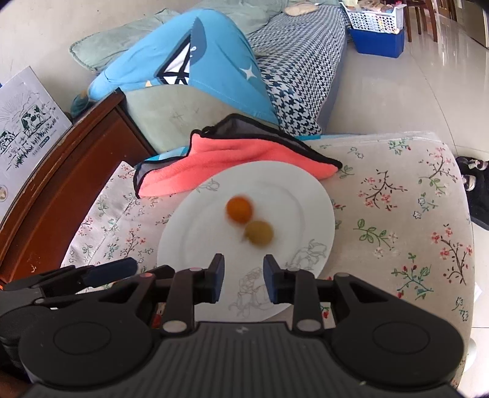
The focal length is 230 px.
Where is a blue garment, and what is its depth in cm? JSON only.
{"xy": [196, 67], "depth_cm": 29.6}
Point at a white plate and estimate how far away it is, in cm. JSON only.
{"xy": [196, 245], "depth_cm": 26.1}
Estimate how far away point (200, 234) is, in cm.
27.0
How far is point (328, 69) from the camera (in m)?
0.694
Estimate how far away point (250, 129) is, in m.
0.342
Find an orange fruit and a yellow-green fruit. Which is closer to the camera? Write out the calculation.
Orange fruit: pixel (239, 209), depth ≈ 25.0 cm
Yellow-green fruit: pixel (259, 233), depth ≈ 22.7 cm
Comparison: 22.7 < 25.0
Closer: yellow-green fruit
